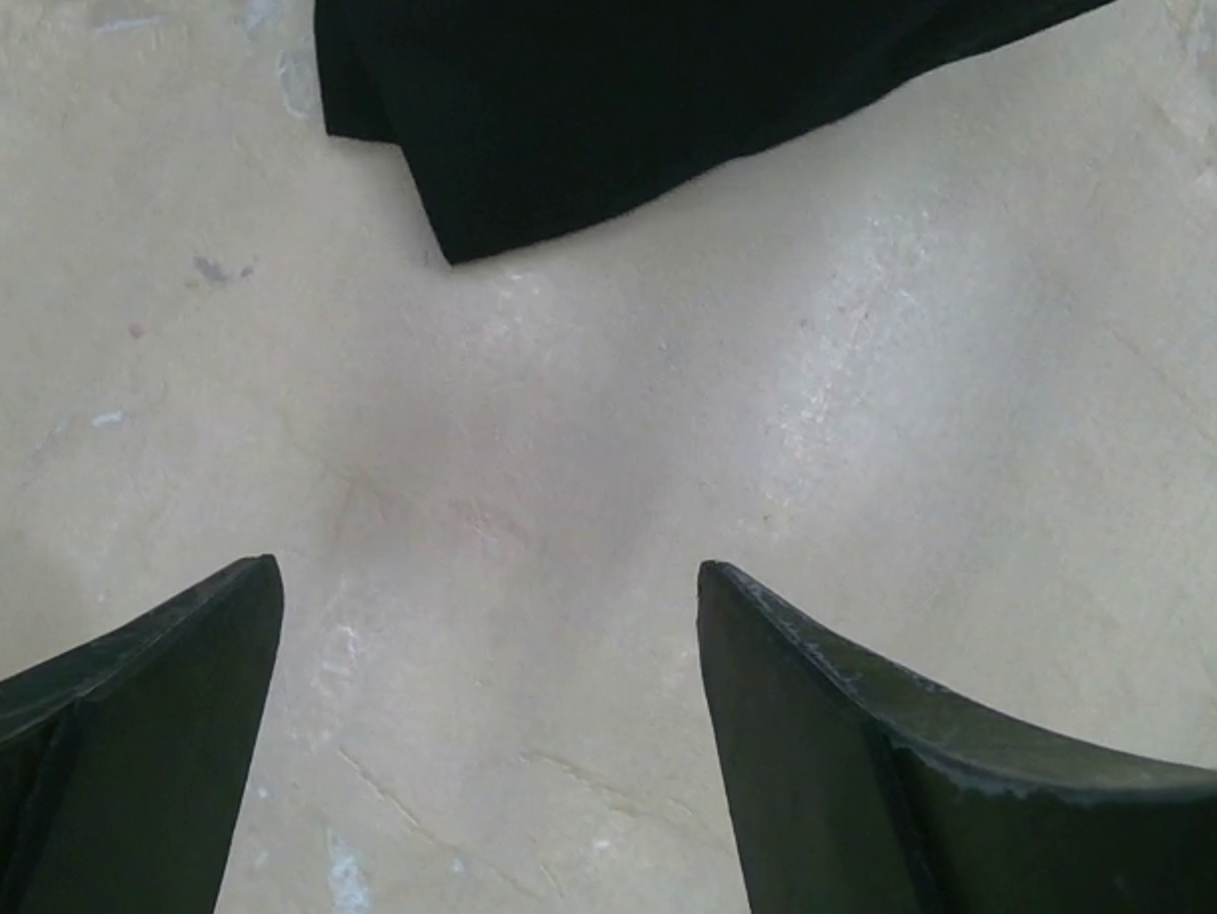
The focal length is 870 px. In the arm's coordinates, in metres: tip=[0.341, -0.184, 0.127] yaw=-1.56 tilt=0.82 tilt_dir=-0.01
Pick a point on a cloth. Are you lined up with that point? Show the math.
Cloth: at (568, 79)
Spot straight below the gripper: (493, 512)
Error right in the picture: about 0.020 m
Error up in the picture: about 0.125 m
Picture right, in the arm's axes = (cos(yaw), sin(yaw)) = (cos(-1.56), sin(-1.56)) = (0.011, -1.000)
Picture up, in the arm's axes = (-sin(yaw), cos(yaw)) = (1.000, 0.011)
Move = error right * picture right + error up * picture up = 0.020 * (0.011, -1.000) + 0.125 * (1.000, 0.011) = (0.125, -0.019) m
Goal = tip + move = (0.341, -0.184) + (0.125, -0.019) = (0.466, -0.203) m
Length of the move = sqrt(0.125^2 + (-0.019)^2) = 0.126 m
Lined up (within 0.02 m)? 0.126 >= 0.02, so no
